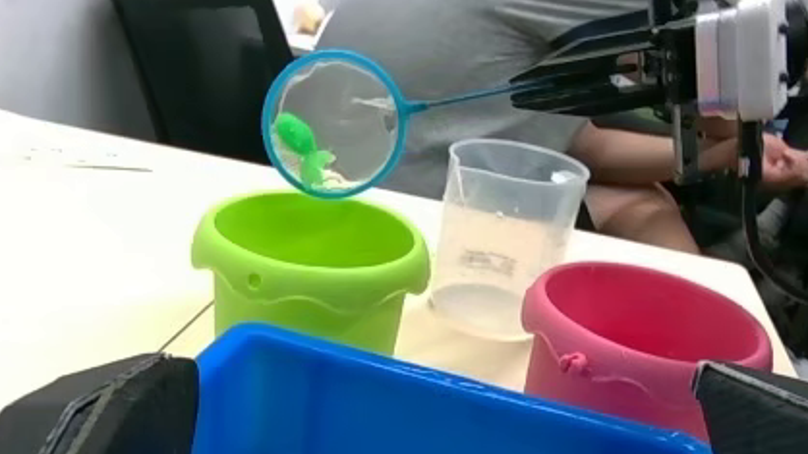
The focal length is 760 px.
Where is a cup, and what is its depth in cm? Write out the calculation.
Position in the image: (513, 192)
Endpoints: (441, 231), (565, 249)
Span in the image = √((565 − 441)² + (249 − 231)²) = 125 px
Real span ≈ 8.7 cm
Distance = focal length × real span ÷ span in the image = 760 × 8.7 ÷ 125 = 52.9 cm
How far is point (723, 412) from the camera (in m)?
0.095
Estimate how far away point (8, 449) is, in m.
0.067
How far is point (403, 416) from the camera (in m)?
0.294
